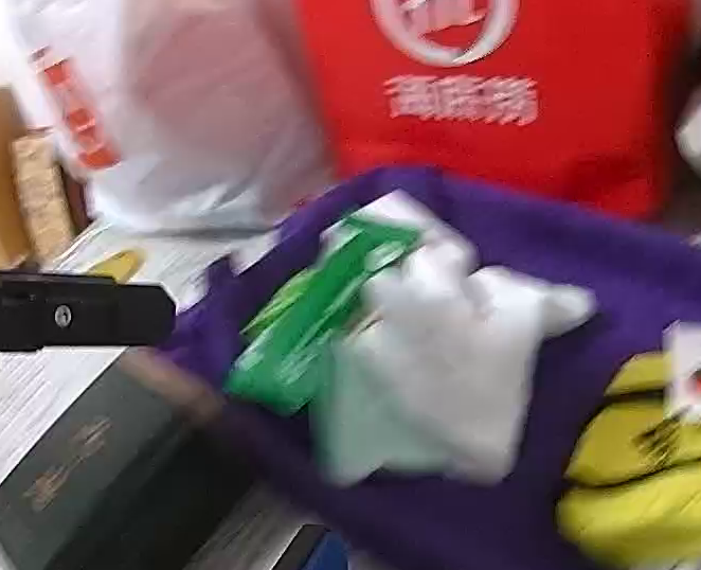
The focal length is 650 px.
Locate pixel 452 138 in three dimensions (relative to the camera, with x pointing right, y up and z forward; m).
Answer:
(0.060, 0.091, 0.396)

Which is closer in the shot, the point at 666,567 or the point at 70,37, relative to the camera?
the point at 666,567

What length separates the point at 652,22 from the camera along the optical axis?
0.287 m

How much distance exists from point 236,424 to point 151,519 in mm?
58

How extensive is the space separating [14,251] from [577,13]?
945 mm

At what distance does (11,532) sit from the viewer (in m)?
0.246

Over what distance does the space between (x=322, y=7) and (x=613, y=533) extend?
1.133 feet

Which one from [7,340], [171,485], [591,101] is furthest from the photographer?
[591,101]

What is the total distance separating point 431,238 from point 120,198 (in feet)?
0.918

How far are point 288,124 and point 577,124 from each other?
0.704ft

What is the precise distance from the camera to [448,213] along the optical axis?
0.405 metres

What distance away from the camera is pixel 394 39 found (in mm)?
375

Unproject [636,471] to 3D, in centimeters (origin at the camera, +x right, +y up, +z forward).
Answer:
(10.5, -7.0, 22.0)

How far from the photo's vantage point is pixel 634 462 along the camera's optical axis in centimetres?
22.6

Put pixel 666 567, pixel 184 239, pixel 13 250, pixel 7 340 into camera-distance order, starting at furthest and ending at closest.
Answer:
pixel 13 250 → pixel 184 239 → pixel 666 567 → pixel 7 340

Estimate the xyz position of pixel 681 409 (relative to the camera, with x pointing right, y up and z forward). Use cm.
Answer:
(12.4, -4.7, 22.0)

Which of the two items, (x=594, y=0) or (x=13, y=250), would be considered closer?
(x=594, y=0)

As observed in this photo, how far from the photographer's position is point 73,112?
0.443 metres

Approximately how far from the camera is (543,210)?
359 millimetres

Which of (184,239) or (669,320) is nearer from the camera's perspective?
(669,320)

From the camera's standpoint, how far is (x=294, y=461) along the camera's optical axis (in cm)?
26.5

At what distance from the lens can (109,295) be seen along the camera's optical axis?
18.3cm

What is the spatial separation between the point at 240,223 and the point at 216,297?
13.2 cm
